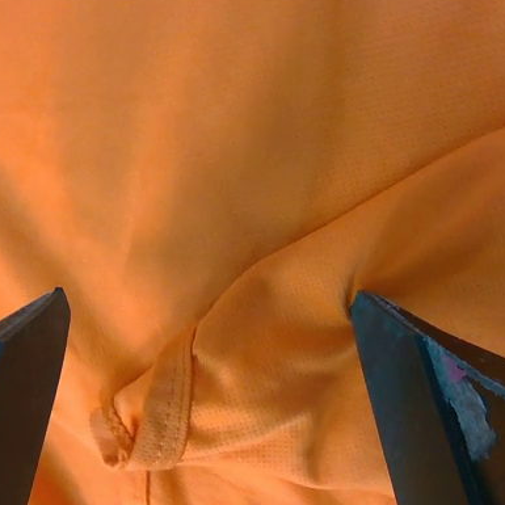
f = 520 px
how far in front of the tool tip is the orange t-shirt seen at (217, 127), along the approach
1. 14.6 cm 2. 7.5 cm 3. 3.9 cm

3. 3.9 cm

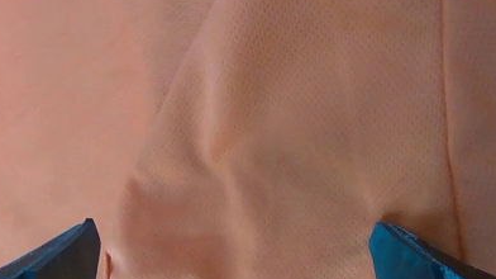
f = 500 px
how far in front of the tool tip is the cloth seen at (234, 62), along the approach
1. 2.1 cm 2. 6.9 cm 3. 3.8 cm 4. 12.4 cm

3. 3.8 cm

